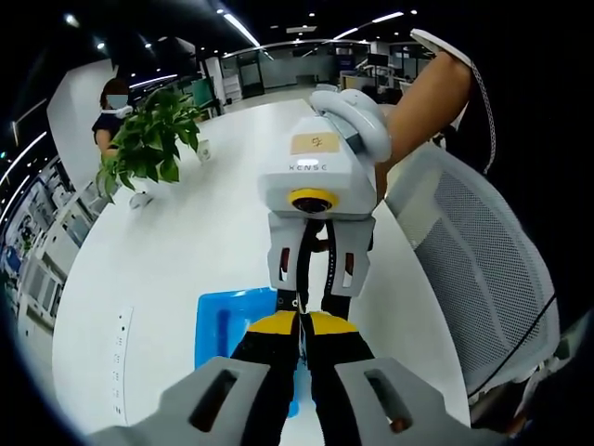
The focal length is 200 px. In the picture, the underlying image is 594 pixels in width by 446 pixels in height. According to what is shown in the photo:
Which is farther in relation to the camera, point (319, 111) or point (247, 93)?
point (247, 93)

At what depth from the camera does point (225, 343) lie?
0.23 meters

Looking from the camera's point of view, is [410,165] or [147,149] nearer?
[410,165]

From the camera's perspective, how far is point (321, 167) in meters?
0.09

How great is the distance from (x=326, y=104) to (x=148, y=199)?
71.1 cm

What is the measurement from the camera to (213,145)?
2.679 feet

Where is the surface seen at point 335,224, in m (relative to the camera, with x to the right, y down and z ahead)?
(0.027, 0.000, 0.148)

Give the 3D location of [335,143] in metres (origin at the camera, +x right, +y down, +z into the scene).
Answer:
(0.018, -0.041, 0.094)

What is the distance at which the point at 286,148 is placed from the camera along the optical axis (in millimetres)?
99

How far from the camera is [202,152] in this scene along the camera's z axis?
63.1cm

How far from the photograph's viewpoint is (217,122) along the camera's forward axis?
3.971ft

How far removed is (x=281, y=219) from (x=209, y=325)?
0.20m

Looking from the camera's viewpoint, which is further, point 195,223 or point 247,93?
point 247,93

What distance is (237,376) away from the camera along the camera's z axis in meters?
0.05

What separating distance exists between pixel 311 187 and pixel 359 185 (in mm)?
25

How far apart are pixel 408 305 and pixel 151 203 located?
0.76 metres

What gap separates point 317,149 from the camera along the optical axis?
0.311 ft

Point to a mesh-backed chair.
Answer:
(464, 242)
